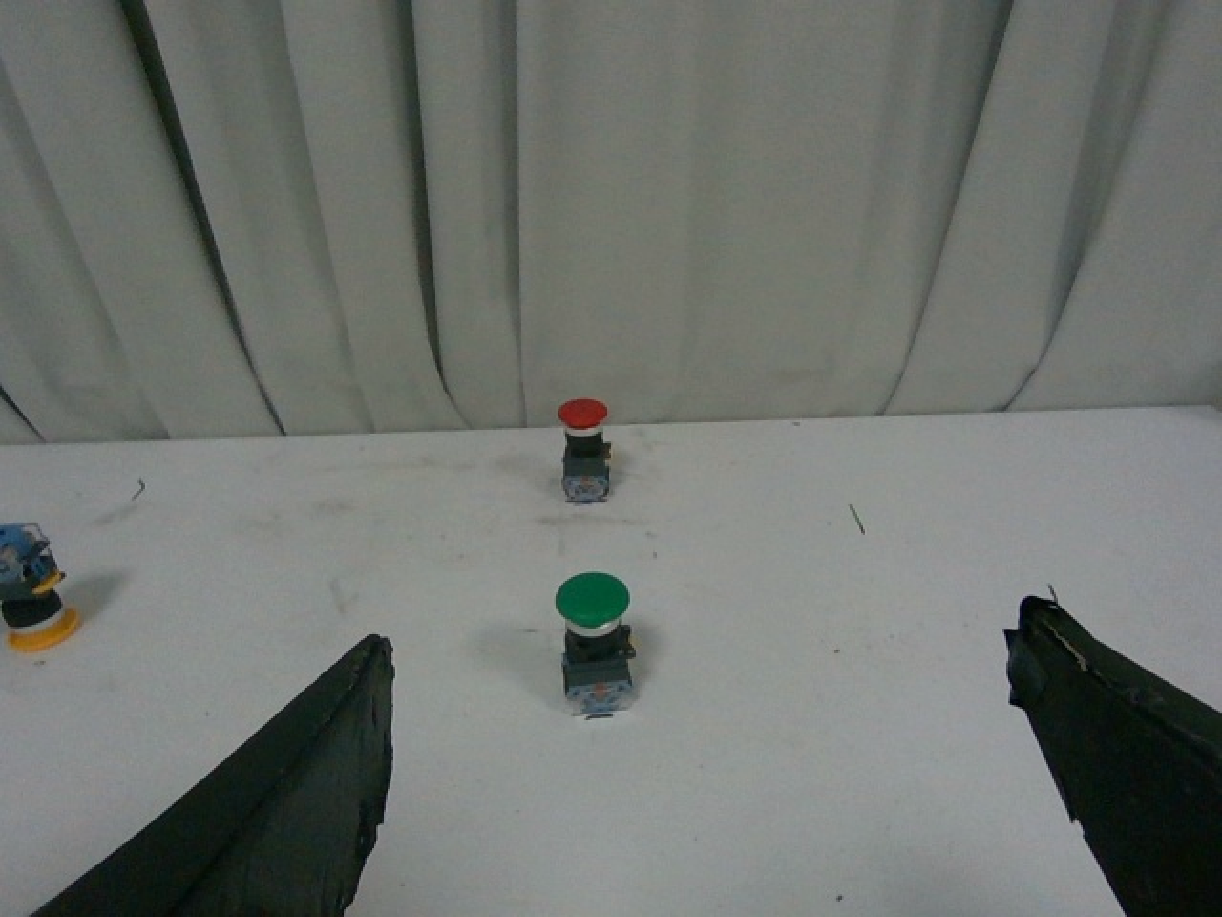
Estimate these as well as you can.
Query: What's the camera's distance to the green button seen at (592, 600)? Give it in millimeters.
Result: 384
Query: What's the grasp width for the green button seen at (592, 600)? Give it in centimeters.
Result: 3.6
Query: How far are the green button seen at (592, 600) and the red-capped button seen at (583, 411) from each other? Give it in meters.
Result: 0.218
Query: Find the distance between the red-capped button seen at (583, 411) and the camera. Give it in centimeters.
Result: 57.3
